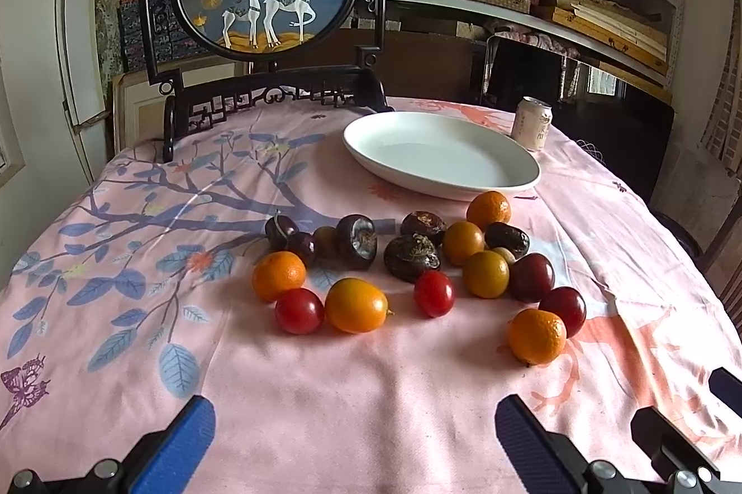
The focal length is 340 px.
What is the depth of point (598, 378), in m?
0.20
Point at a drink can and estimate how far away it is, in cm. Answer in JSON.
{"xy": [535, 114], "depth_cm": 45.6}
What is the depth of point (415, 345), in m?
0.22
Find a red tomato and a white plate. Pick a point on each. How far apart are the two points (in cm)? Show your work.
Red tomato: at (432, 293), depth: about 22.8 cm
White plate: at (436, 154), depth: about 42.6 cm
Difference in the image plane: about 19.9 cm
Depth difference = 42.6 - 22.8 = 19.8 cm
Straight-line distance = sqrt(difference in the image plane^2 + depth difference^2) = sqrt(19.9^2 + 19.8^2) = 28.1 cm
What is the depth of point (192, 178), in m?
0.38
